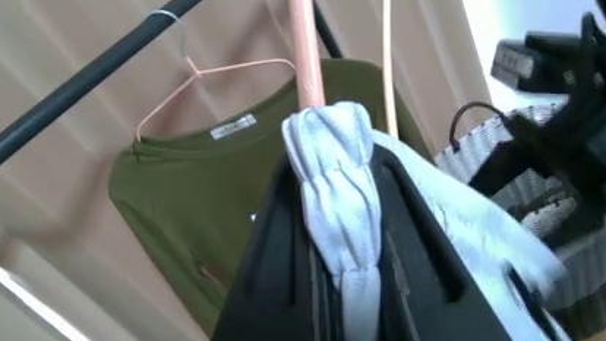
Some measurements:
Operator: The surface at (192, 270) — depth in inches?
Robot: 21.3 inches
Operator: How far apart are the surface at (192, 201) and the surface at (281, 21) in real space, point to point in inches?
Robot: 16.8 inches
Operator: Looking at this photo, what's the depth of the surface at (192, 201) in inches?
Robot: 21.0 inches
Operator: Guess how far the surface at (570, 306) is from the lens. (Unit: inches)
Robot: 42.5 inches
Operator: What's the z-distance of the surface at (245, 6) from the camera in inches?
Robot: 30.2 inches
Operator: Can you tell how much farther the camera is from the surface at (502, 27) than from the surface at (281, 21) in inches?
Robot: 17.6 inches
Operator: the camera and the surface at (91, 179) less than 40 inches apart? True or false?
Robot: true
